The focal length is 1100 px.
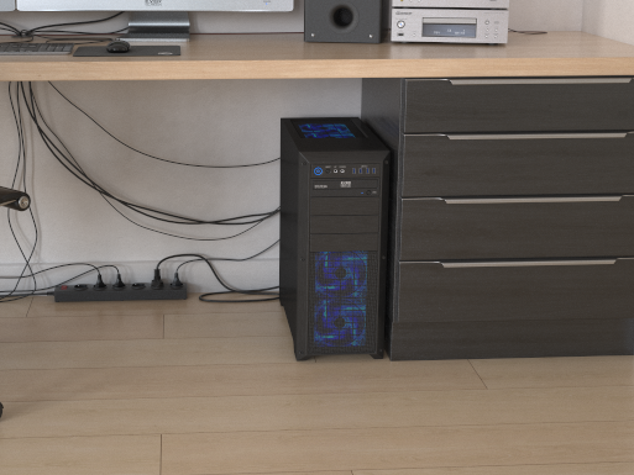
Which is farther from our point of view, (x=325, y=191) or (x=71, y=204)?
(x=71, y=204)

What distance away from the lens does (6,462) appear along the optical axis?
218cm

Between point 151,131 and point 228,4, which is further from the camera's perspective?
point 151,131

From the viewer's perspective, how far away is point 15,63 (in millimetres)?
2363

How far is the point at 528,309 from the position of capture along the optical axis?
2.68m

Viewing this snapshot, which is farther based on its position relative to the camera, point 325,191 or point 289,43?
point 289,43

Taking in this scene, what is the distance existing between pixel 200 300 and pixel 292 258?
466mm

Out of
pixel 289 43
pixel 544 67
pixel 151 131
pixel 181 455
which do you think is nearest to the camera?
pixel 181 455

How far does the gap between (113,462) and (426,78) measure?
3.59 feet

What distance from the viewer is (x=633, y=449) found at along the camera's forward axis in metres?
2.31

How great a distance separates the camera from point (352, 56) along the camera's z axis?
2519 millimetres

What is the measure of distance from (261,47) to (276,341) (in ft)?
2.47

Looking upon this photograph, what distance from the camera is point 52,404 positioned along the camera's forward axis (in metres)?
2.44

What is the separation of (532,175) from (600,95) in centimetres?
24

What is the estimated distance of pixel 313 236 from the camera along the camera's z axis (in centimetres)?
260

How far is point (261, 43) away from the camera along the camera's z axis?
2.75 meters

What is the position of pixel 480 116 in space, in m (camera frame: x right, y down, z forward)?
(0.37, -0.28, 2.53)

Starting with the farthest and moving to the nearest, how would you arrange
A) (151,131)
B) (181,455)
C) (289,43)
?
(151,131), (289,43), (181,455)

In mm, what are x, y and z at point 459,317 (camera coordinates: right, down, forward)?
(338, 191, 2667)

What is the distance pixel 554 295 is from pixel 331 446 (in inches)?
28.7

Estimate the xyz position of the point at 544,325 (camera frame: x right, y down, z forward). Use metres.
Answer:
(0.56, 0.21, 2.75)

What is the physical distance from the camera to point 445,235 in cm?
260

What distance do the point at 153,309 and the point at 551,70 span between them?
126cm
